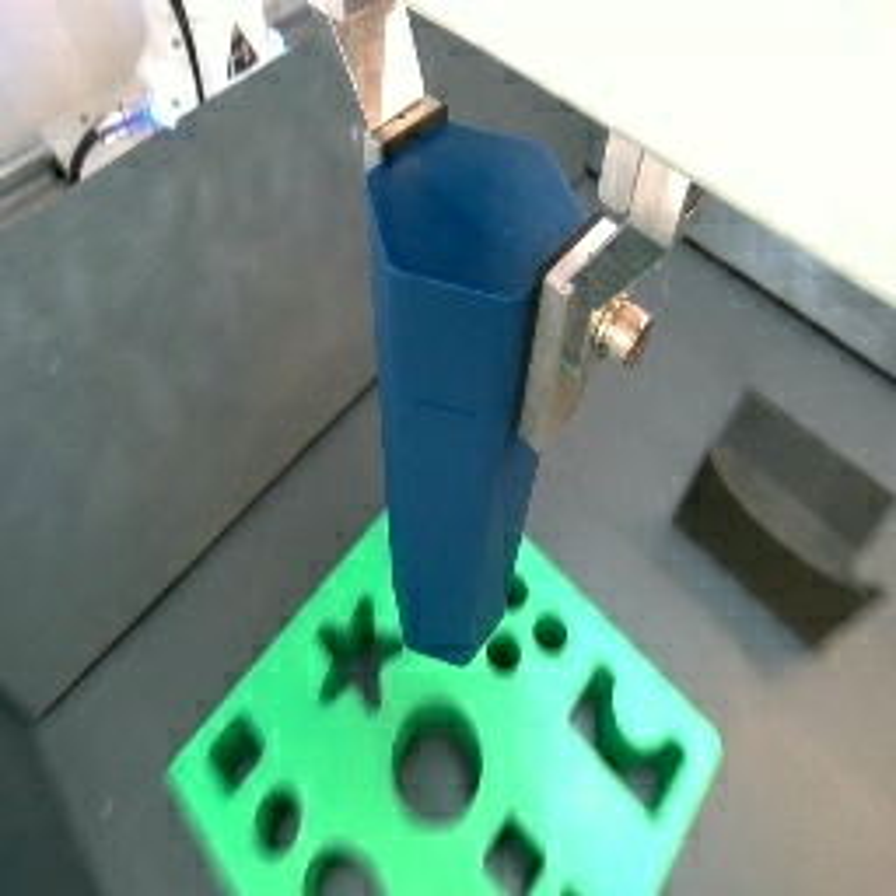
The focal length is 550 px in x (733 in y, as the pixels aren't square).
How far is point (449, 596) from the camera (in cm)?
19.0
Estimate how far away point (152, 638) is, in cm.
40.4
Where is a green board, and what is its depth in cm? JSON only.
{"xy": [558, 761], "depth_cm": 31.8}
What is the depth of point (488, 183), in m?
0.135
